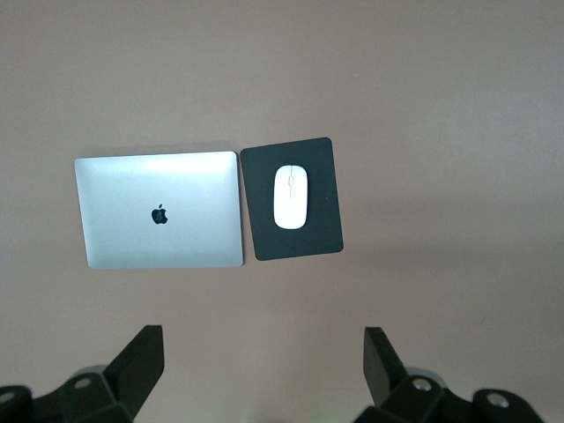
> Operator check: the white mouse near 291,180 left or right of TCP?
right
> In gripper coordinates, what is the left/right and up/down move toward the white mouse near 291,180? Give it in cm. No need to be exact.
2 to the right, 8 up
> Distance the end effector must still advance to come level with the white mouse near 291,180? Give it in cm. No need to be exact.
44
